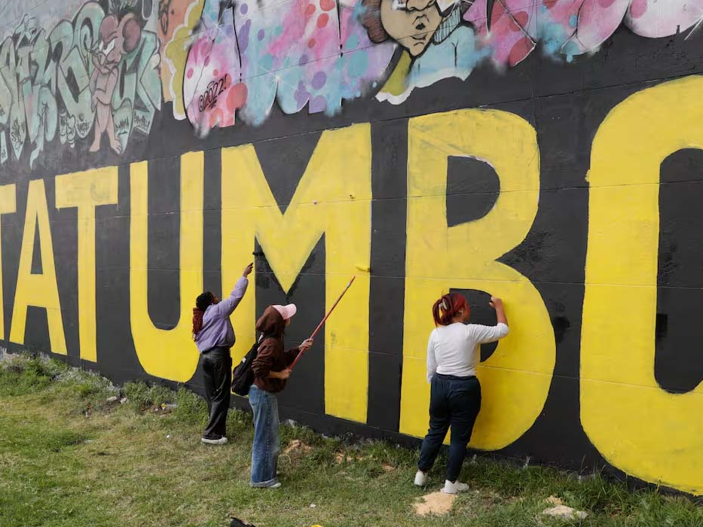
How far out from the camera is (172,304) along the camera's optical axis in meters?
8.46

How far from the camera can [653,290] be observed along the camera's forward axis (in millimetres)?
4464

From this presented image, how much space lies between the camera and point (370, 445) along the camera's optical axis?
20.1 feet

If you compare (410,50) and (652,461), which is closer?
(652,461)

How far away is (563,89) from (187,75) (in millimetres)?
4992

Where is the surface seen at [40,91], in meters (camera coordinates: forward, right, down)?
(11.02, -5.22, -2.89)

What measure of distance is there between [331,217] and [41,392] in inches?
219

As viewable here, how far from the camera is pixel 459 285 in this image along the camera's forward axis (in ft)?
18.0

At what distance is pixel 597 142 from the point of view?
4.71m

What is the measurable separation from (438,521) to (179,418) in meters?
3.92

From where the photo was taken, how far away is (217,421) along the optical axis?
265 inches

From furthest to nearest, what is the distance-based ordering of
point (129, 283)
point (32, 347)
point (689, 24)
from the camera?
point (32, 347) > point (129, 283) > point (689, 24)

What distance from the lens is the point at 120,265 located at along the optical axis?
30.4 feet

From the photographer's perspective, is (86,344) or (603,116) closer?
(603,116)

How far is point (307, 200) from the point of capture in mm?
6697

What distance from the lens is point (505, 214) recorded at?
5205mm

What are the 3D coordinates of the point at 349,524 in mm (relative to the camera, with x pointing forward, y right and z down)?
(4698, -15, 1891)

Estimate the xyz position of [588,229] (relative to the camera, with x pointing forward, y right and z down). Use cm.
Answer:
(477, 176, -25)

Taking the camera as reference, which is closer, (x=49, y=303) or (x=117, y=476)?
(x=117, y=476)

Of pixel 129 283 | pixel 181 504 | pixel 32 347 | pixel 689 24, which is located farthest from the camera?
pixel 32 347

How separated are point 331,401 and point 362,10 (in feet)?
12.6

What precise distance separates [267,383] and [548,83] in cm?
329

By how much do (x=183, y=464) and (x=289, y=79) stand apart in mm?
4006
